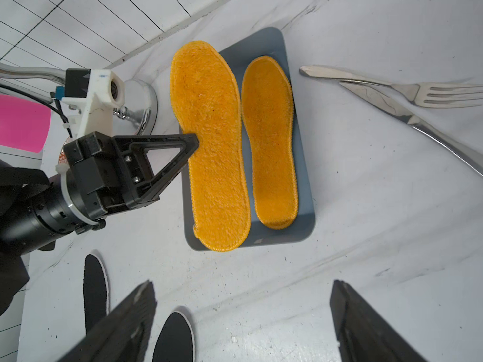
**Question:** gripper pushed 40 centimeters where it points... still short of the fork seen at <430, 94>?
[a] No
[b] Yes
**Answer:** a

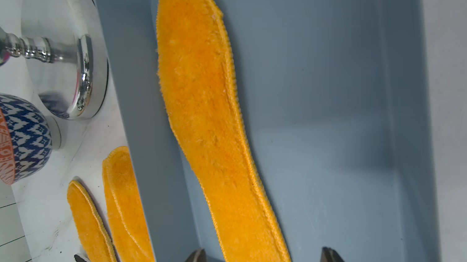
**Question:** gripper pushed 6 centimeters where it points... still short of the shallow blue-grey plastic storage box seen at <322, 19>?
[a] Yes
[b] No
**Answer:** a

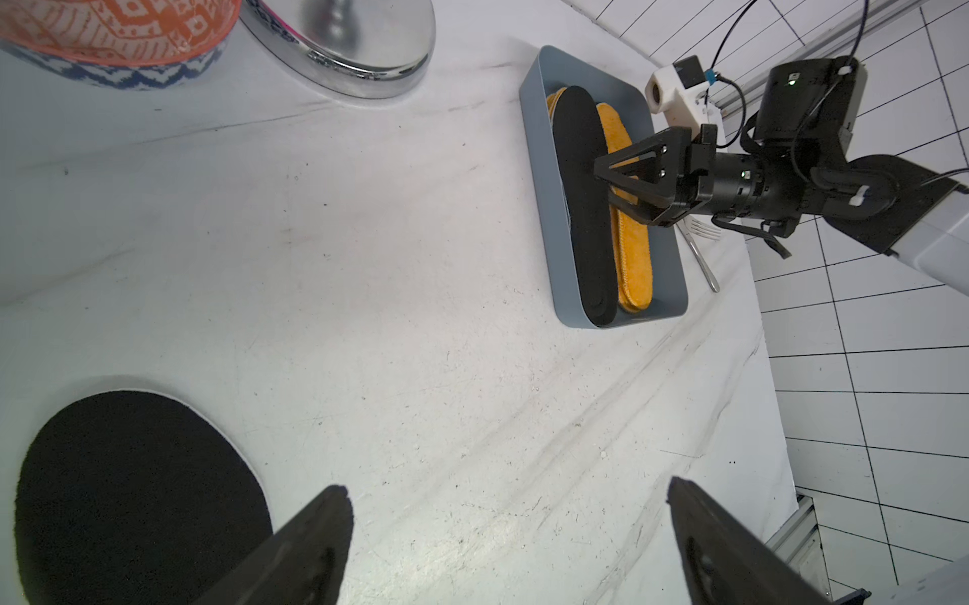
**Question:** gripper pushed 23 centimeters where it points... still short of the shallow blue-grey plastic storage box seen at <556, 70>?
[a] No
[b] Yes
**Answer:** b

